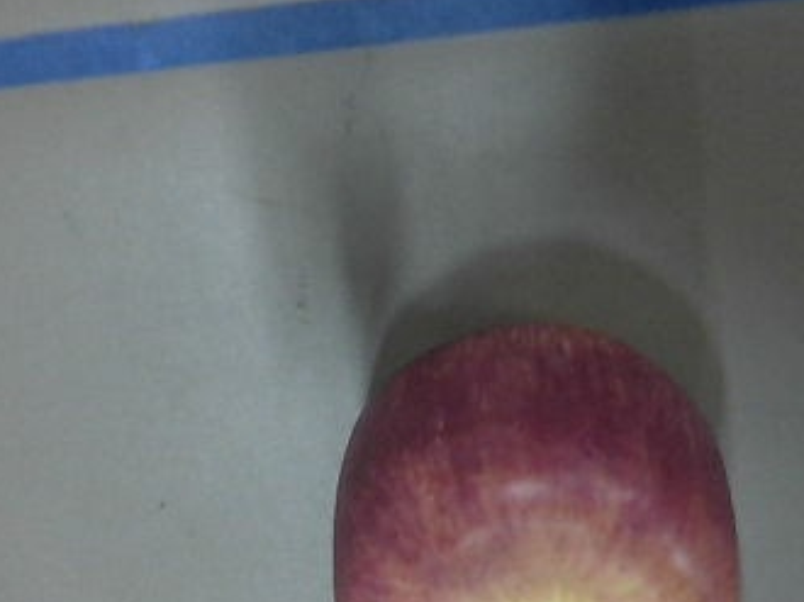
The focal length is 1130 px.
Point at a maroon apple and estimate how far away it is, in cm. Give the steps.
Location: (537, 561)
Opposite edges: (335, 558), (737, 558)
Apparent size = 737 - 335 = 402 px
Physical size: about 6.6 cm
Distance = focal length * physical size / apparent size = 1130 * 6.6 / 402 = 18.6 cm
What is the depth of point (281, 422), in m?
0.239
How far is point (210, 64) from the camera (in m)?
0.220
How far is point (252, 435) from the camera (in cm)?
24.0
